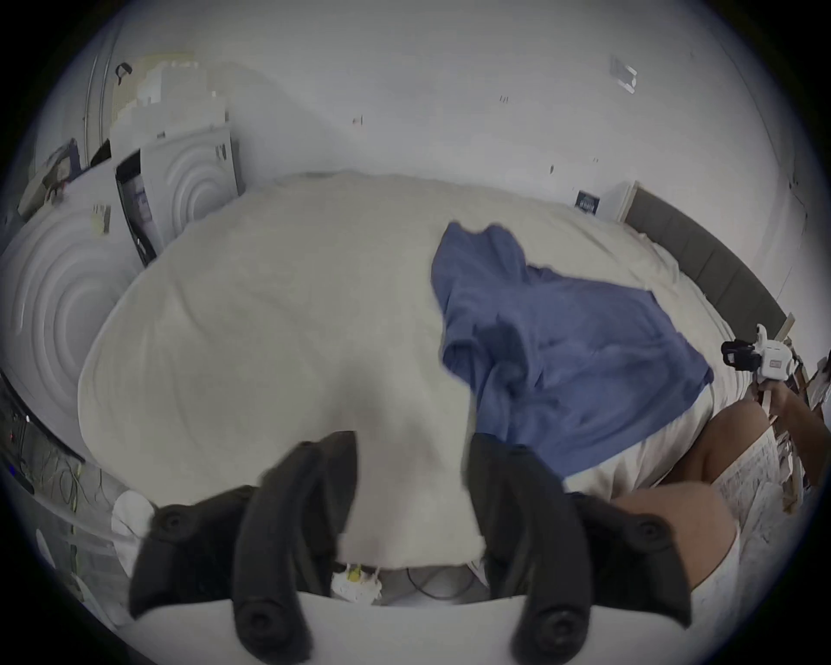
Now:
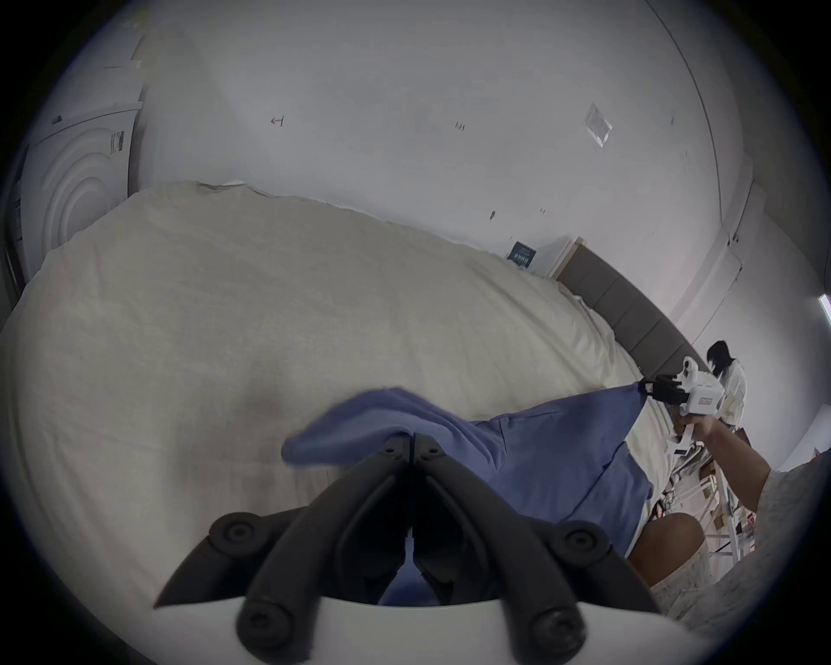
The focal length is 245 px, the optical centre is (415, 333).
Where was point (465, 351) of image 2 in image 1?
[536, 247]
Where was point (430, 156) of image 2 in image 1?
[488, 128]
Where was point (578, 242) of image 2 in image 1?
[636, 185]
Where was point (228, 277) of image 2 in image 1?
[370, 213]
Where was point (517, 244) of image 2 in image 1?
[580, 193]
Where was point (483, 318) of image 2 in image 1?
[549, 234]
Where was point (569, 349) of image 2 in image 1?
[628, 263]
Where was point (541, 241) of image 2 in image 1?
[603, 189]
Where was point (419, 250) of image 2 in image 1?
[495, 198]
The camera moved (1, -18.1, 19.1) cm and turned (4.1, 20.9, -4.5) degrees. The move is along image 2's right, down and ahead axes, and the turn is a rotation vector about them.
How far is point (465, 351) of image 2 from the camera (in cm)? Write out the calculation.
Same point in image 1: (536, 247)
Lens distortion: too large to triangulate
Depth by eye: about 41.3 cm
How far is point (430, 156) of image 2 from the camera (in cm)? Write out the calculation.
Same point in image 1: (488, 128)
Lens distortion: too large to triangulate
Depth by eye: about 79.2 cm
